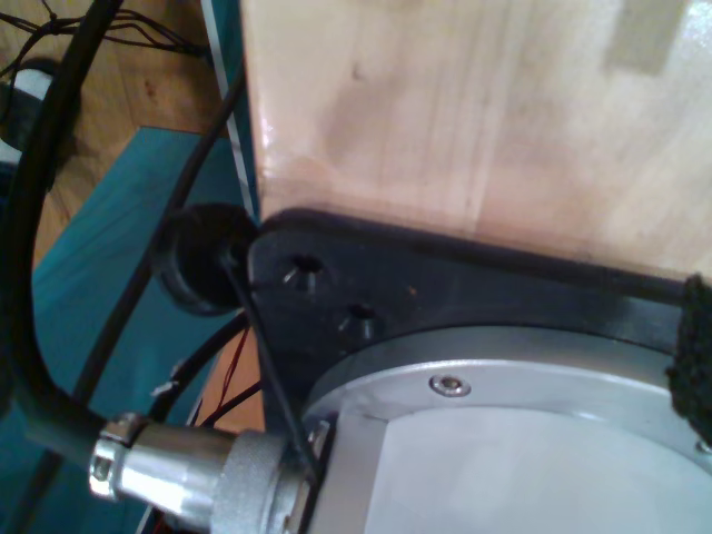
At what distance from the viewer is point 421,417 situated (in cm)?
14.4

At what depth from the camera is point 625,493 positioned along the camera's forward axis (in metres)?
0.130

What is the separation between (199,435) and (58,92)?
0.488 feet

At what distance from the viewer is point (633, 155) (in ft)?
0.350

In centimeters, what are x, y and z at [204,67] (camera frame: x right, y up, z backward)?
(-22.6, 30.9, -103.0)

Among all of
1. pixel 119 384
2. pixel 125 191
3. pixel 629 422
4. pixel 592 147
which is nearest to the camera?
pixel 592 147

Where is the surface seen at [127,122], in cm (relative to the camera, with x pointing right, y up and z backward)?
(-38.4, 25.2, -115.8)

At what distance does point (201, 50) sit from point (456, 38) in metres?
0.981

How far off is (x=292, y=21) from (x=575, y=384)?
0.269ft

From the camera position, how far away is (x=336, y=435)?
0.153m

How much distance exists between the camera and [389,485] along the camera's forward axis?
146 mm

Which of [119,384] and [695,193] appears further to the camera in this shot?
[119,384]

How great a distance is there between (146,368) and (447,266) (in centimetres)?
78.8

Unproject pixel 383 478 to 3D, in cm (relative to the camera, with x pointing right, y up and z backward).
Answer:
(0.6, -4.4, -14.5)

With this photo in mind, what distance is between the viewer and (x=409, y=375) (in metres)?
0.139

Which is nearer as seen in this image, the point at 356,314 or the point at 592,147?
the point at 592,147

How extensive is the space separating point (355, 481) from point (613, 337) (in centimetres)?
6.2

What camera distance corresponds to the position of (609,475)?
0.129 metres

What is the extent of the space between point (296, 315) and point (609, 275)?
65mm

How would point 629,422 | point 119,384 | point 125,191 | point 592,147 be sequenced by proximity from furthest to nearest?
point 125,191 > point 119,384 > point 629,422 > point 592,147

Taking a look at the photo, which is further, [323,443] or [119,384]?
[119,384]

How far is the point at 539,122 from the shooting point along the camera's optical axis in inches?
4.18

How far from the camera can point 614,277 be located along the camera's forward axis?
0.123 metres
